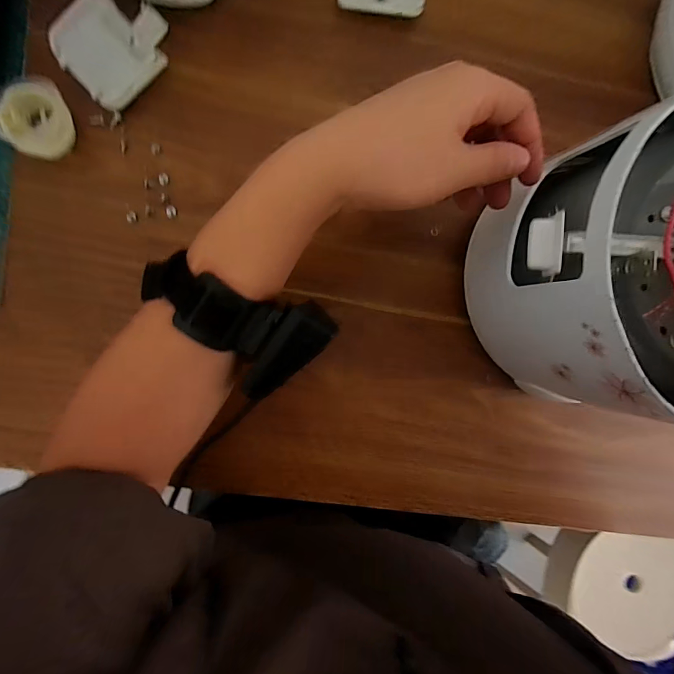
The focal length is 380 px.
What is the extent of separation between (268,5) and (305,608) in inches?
18.34

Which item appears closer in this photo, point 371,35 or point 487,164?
point 487,164

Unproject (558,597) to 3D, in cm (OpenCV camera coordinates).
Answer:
(39.6, 46.7, 67.9)

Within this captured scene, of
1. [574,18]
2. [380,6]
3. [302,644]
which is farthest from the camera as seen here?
[574,18]

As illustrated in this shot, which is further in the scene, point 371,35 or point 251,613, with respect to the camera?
point 371,35

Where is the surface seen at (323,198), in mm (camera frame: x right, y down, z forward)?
(-7, -71, 199)

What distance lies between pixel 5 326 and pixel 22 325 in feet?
0.039

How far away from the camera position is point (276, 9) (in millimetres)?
332

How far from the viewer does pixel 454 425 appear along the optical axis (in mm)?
337

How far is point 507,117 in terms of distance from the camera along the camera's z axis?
21.8 centimetres

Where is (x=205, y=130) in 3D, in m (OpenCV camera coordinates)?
(-0.109, -0.172, 0.320)

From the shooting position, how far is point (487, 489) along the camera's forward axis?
13.36 inches

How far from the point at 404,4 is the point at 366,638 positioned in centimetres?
47.6

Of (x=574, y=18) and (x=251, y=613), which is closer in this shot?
(x=251, y=613)

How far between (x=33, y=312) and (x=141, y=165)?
14.6cm

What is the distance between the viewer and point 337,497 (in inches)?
12.90

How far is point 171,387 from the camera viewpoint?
0.214 m

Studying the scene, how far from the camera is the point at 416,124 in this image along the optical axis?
188 millimetres

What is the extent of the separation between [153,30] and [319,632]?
0.447m

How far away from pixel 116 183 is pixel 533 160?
0.976ft

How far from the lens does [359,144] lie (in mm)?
189

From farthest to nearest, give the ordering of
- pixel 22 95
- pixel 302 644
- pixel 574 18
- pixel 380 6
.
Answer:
pixel 574 18 → pixel 380 6 → pixel 22 95 → pixel 302 644

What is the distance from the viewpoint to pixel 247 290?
0.212 metres
